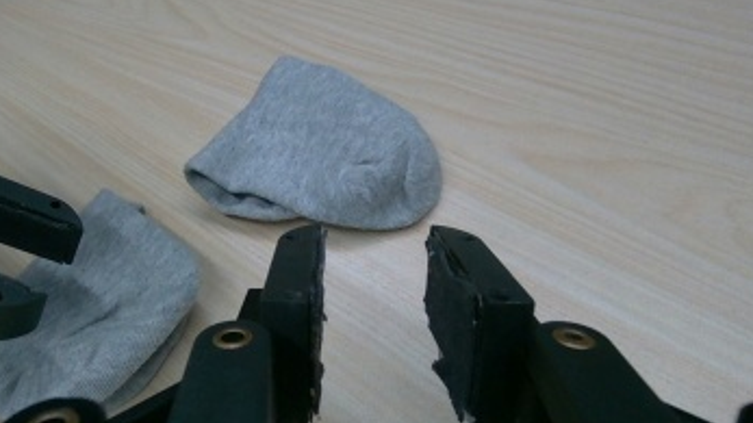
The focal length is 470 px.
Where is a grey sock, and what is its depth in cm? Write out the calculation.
Pixel: (324, 157)
Endpoints: (221, 134), (435, 152)
Apparent span = sqrt((435 - 221)^2 + (152 - 134)^2) = 215 px
Actual span: about 9.0 cm
Distance = focal length * actual span / apparent span = 470 * 9.0 / 215 = 19.7 cm
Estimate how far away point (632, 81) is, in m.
0.222
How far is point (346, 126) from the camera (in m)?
0.193
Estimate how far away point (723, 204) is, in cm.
17.7
